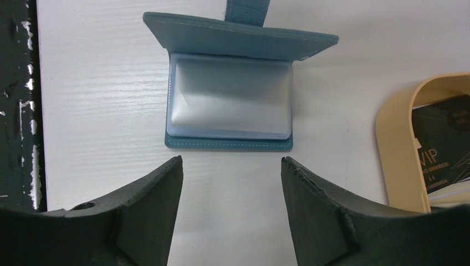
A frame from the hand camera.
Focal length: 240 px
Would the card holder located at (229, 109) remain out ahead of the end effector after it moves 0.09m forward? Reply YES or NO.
NO.
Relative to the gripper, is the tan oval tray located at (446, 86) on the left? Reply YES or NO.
NO.
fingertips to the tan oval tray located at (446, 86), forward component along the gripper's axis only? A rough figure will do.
Around 8cm.
